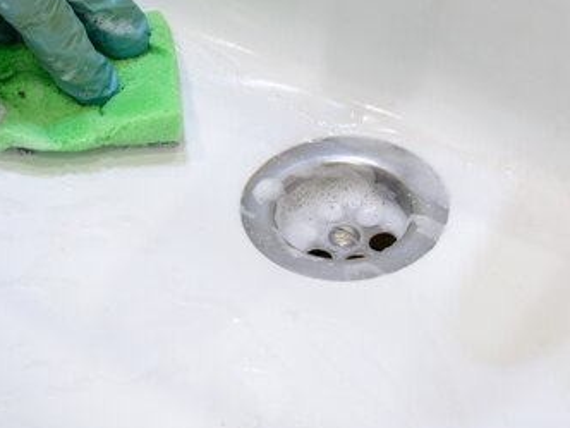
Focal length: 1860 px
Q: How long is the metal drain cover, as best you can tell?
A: 7.0 centimetres
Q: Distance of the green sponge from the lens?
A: 64.7 centimetres
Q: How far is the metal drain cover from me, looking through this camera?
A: 63.5 centimetres
